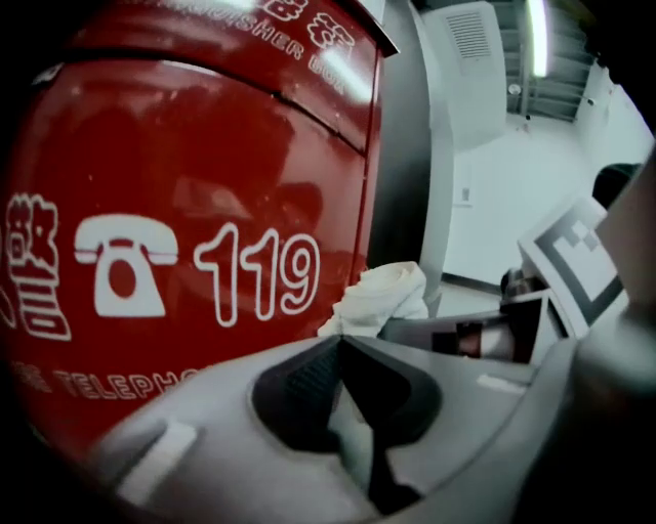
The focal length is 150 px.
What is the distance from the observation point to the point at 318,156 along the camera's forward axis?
0.289ft

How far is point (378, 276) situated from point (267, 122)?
0.14 metres

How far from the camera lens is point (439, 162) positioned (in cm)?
30.0

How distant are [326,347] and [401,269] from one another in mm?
98

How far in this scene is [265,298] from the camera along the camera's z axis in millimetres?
81

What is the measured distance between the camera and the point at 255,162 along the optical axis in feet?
0.21

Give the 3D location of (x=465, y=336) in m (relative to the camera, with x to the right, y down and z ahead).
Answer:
(0.078, 0.045, 0.068)

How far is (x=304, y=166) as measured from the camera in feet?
0.27

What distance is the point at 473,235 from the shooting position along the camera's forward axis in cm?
189.2

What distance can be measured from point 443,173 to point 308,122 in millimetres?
448

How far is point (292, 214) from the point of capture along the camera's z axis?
8.5 centimetres

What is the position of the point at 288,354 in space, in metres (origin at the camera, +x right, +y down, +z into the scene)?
(-0.025, 0.054, 0.078)

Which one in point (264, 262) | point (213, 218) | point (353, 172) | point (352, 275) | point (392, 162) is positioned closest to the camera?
point (213, 218)

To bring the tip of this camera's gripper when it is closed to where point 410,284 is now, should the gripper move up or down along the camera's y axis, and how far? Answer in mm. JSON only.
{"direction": "up", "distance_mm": 32}

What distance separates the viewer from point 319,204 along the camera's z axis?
0.10 meters

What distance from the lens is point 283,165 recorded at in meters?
0.07

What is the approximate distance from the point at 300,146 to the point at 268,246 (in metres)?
0.06

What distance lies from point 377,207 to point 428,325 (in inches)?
12.42

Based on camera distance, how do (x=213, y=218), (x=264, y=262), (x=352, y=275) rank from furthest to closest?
(x=352, y=275), (x=264, y=262), (x=213, y=218)

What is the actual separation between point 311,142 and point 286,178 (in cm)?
3.1

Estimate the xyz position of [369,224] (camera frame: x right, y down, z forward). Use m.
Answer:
(0.035, -0.033, 0.140)

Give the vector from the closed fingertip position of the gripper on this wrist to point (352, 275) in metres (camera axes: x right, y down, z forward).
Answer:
(0.009, -0.039, 0.024)

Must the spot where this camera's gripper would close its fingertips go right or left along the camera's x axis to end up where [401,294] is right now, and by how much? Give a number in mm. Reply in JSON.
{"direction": "right", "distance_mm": 50}

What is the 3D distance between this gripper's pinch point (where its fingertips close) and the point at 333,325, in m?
0.01

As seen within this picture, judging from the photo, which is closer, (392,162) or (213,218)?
(213,218)

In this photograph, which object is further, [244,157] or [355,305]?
[355,305]

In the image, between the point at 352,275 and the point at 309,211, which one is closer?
the point at 309,211
